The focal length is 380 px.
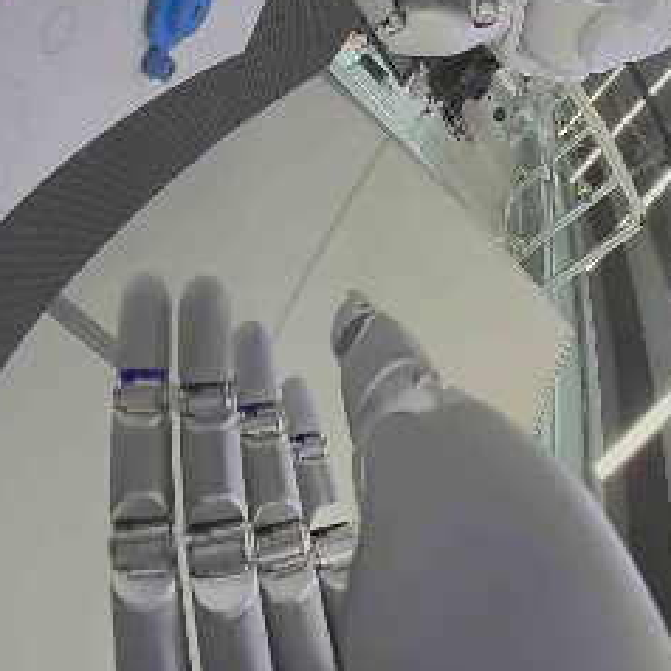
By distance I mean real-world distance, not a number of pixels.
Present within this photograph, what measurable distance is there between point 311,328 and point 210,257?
347mm

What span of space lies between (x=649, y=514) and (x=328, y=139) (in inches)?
93.62

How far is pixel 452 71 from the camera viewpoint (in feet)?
5.71

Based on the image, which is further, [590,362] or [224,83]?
[590,362]

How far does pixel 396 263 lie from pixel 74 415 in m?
1.01

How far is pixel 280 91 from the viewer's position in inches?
24.70

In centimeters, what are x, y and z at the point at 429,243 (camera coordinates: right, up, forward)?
(31.8, 26.2, 131.0)

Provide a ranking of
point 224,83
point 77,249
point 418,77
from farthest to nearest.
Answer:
point 418,77
point 224,83
point 77,249

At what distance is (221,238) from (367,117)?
0.56 meters

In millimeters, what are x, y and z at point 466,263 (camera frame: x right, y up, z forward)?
(464, 222, 1344)

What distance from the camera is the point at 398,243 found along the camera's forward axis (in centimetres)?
128.8

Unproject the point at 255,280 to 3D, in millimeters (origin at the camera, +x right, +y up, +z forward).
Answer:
(-238, 134, 1147)

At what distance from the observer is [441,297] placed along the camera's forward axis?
133.0 centimetres

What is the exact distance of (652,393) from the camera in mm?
1928

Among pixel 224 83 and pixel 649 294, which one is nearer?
pixel 224 83

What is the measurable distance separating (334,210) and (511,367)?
2.734ft

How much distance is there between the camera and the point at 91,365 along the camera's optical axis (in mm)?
841

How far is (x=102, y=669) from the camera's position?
32.01 inches

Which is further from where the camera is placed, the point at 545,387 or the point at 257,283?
the point at 545,387

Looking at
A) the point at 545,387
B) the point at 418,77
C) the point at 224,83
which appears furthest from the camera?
the point at 418,77

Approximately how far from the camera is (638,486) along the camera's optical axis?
183.6 centimetres

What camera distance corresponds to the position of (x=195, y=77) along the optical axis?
1.168 ft

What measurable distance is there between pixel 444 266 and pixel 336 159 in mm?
468
